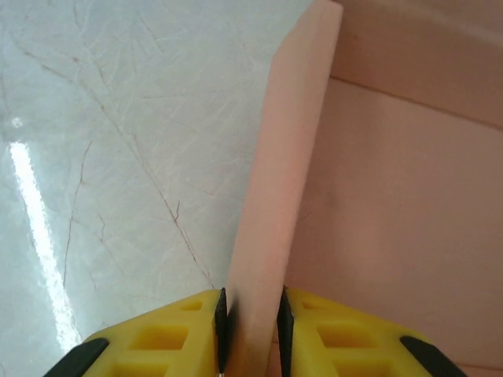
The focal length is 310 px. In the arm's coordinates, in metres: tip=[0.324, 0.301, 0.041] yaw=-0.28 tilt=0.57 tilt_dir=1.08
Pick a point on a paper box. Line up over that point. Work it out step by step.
Paper box: at (409, 196)
Spot straight below the gripper: (252, 305)
Gap right in the image: about 0.066 m
Gap up in the image: about 0.034 m
Image right, in the arm's axes = (cos(yaw), sin(yaw)) = (cos(-0.28), sin(-0.28)) = (0.961, -0.276)
Image up, in the arm's axes = (-sin(yaw), cos(yaw)) = (0.276, 0.961)
Move = gap right * image right + gap up * image up = 0.066 * (0.961, -0.276) + 0.034 * (0.276, 0.961) = (0.073, 0.014) m
Goal = tip + move = (0.324, 0.301) + (0.073, 0.014) = (0.397, 0.315) m
Distance to move = sqrt(0.073^2 + 0.014^2) = 0.074 m
Already lined up (within 0.02 m)? 0.074 >= 0.02, so no
